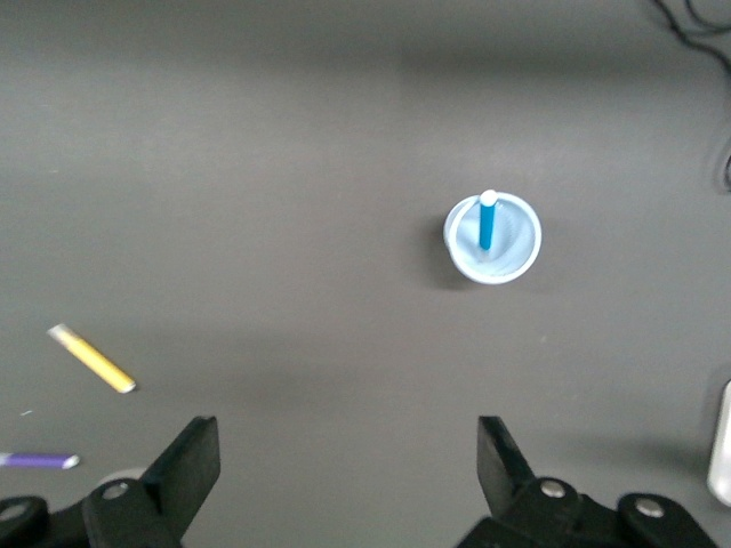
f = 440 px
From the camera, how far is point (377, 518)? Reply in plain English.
The camera sees point (377, 518) at a depth of 0.600 meters.
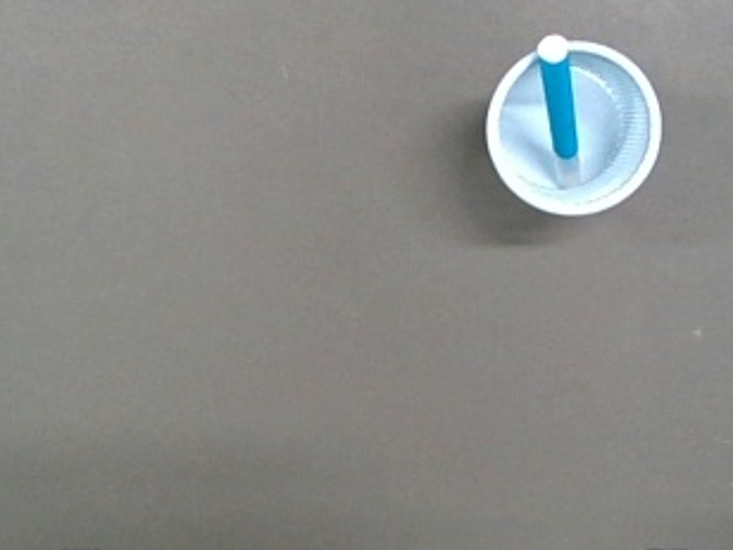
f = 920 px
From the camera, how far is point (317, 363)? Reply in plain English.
The camera sees point (317, 363) at a depth of 0.606 meters.
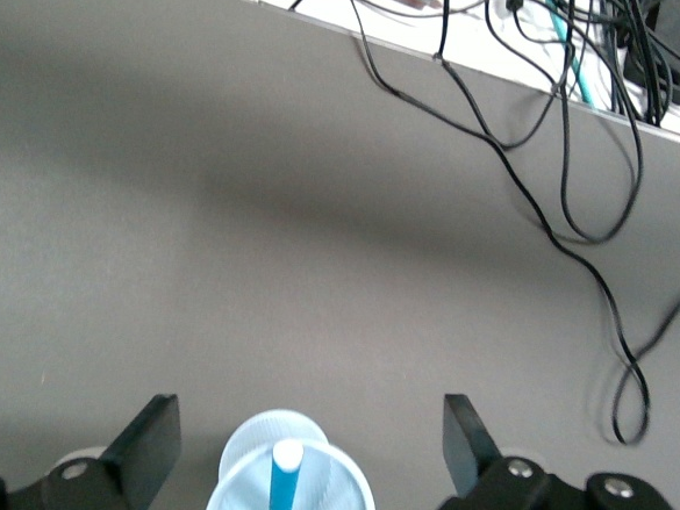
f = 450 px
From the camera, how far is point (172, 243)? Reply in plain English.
The camera sees point (172, 243) at a depth of 0.337 meters.
